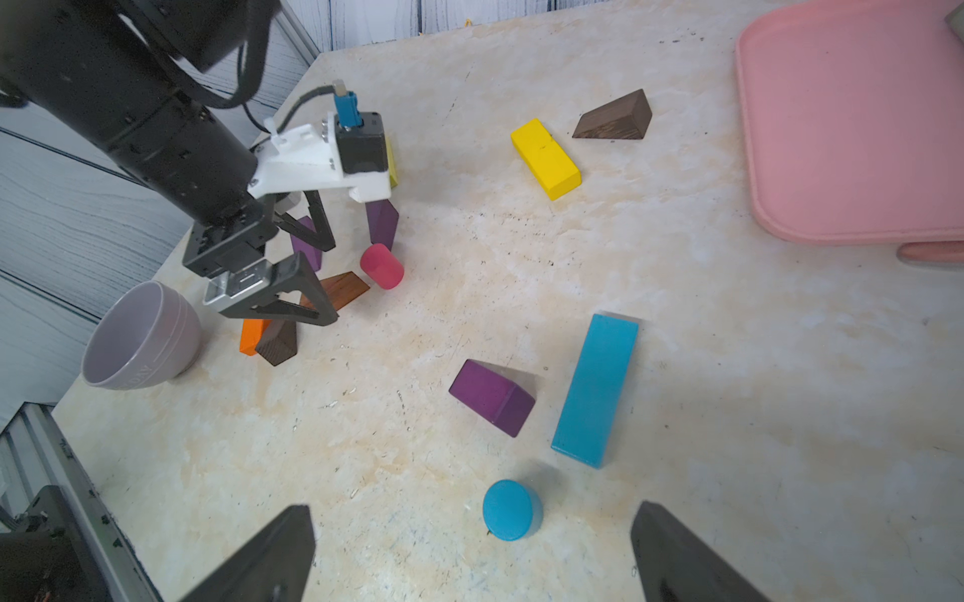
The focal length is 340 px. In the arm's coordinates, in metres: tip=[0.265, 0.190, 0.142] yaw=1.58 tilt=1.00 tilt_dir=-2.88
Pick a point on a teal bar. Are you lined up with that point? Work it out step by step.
Teal bar: at (580, 440)
Where the gripper would land if lowered straight down: (556, 513)
Gap right in the picture ~ 0.020 m
Gap up in the picture ~ 0.037 m
Picture right, in the arm's axes = (cos(yaw), sin(yaw)) = (cos(1.58), sin(1.58)) = (-0.009, 1.000)
Picture up, in the arm's axes = (-sin(yaw), cos(yaw)) = (-1.000, -0.009)
Move = gap right * picture right + gap up * picture up = 0.020 * (-0.009, 1.000) + 0.037 * (-1.000, -0.009) = (-0.037, 0.020) m
Target = tip + move = (0.265, 0.190) + (-0.037, 0.020) = (0.228, 0.210) m
Length of the move = sqrt((-0.037)**2 + 0.020**2) = 0.042 m
Lined up (within 0.02 m)? 0.042 >= 0.02, so no
